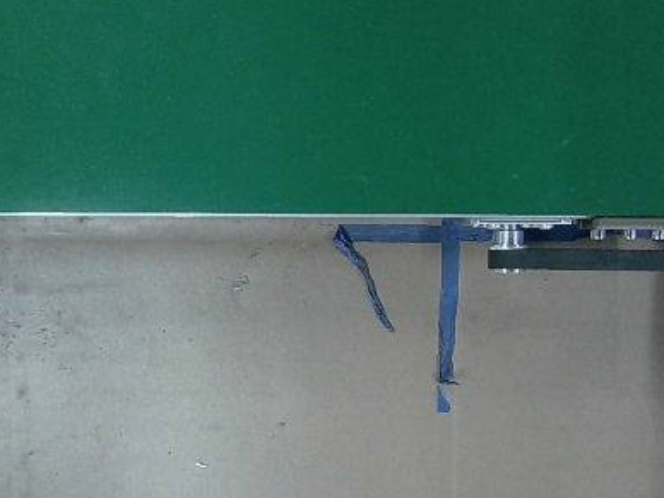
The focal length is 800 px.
I'd like the distance from the camera to pixel (375, 69).
A) 14.9 in
B) 30.0 in
C) 60.8 in
Answer: A)
Out of pixel (36, 41) and pixel (598, 377), which is closer in?
A) pixel (36, 41)
B) pixel (598, 377)
Answer: A)
Give me the range from the camera to pixel (445, 185).
A) 7.4 in
B) 14.8 in
Answer: B)
Which is more close to camera, pixel (326, 337) or pixel (663, 67)?
A) pixel (663, 67)
B) pixel (326, 337)
Answer: A)
How far off is pixel (560, 38) from whoever took this picture?
A) 10.1 in
B) 14.7 in
C) 7.0 in
Answer: B)
